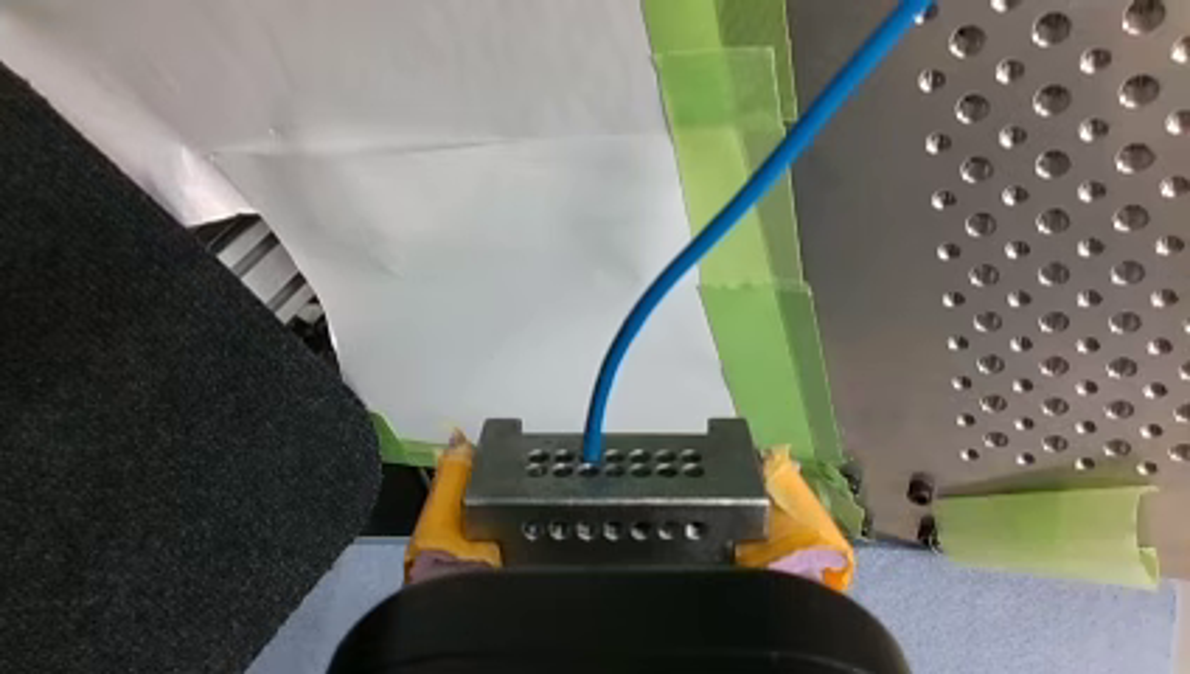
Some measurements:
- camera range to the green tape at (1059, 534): 33.1 centimeters
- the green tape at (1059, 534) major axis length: 7.4 centimeters
